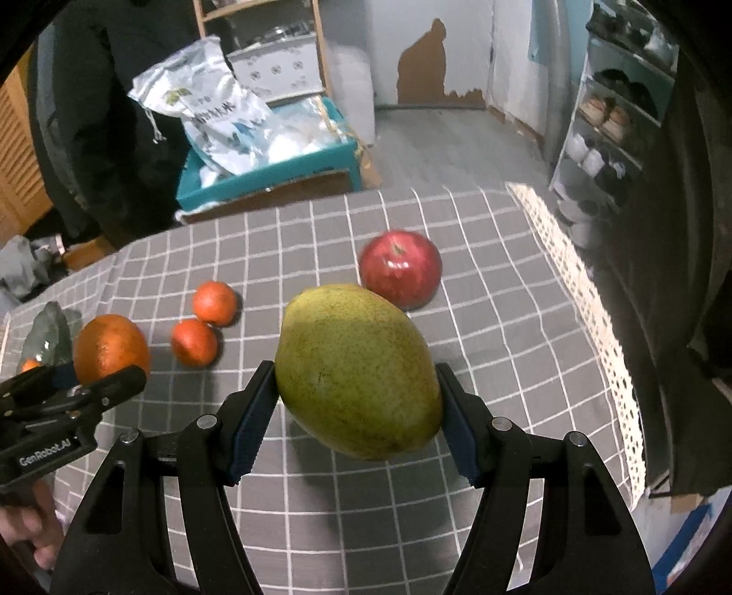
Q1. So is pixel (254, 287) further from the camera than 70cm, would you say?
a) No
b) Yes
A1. a)

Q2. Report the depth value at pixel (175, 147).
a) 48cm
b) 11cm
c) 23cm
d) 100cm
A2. a)

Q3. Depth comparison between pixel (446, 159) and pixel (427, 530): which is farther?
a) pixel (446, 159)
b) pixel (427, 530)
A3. a)

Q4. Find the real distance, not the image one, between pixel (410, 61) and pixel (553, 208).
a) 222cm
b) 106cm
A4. b)

